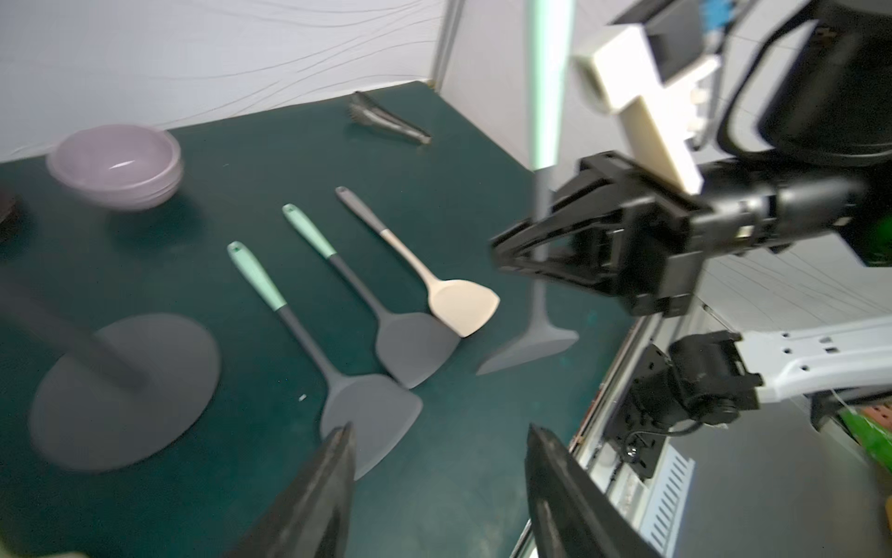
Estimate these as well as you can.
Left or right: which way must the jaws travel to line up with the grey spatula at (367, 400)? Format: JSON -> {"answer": "left"}
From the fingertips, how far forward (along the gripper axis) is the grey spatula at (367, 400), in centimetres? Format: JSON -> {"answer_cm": 18.0}
